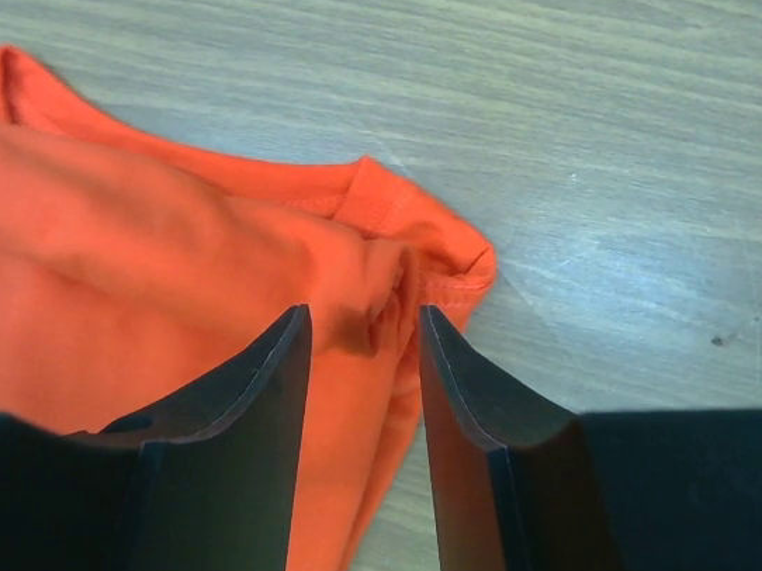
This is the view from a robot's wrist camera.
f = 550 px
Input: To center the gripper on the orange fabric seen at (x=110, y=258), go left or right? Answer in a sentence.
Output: I'm going with left.
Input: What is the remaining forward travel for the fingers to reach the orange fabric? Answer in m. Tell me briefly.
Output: Roughly 0.038 m.
